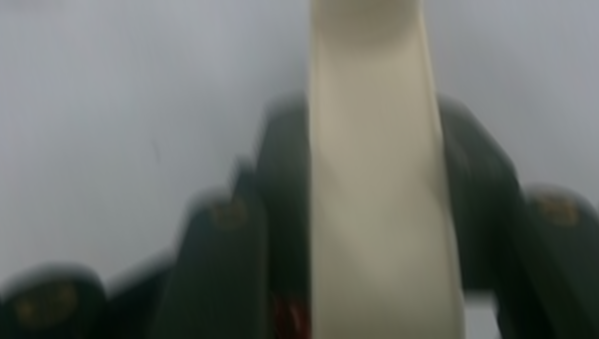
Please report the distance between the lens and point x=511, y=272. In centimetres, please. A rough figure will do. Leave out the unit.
7
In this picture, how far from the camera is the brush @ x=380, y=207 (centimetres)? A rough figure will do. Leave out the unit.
8
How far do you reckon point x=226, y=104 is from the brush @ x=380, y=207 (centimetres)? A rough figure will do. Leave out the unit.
14
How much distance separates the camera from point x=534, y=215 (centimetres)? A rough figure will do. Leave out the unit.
7
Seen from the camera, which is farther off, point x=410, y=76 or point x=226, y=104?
point x=226, y=104
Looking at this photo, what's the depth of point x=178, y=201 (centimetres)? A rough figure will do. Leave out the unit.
18
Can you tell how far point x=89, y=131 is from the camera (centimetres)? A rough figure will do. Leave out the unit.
20
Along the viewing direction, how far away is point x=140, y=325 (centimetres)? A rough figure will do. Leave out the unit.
7
